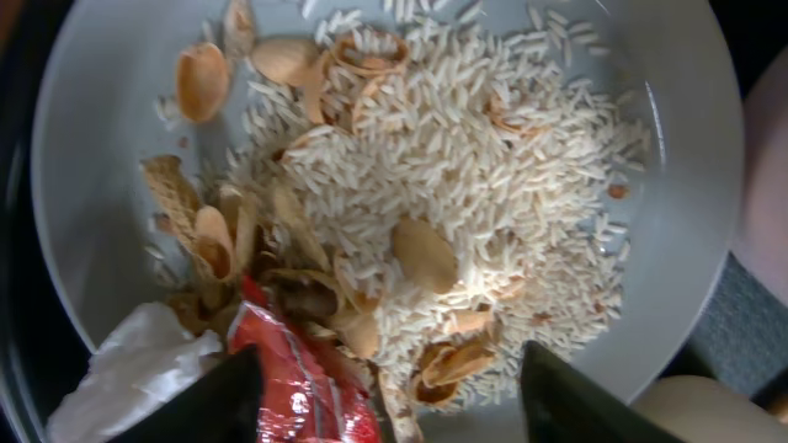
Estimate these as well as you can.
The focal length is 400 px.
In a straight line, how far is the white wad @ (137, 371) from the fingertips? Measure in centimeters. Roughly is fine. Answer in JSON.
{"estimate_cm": 6}

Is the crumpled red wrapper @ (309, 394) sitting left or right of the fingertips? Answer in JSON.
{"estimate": "left"}

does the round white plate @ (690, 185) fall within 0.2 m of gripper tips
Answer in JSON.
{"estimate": true}

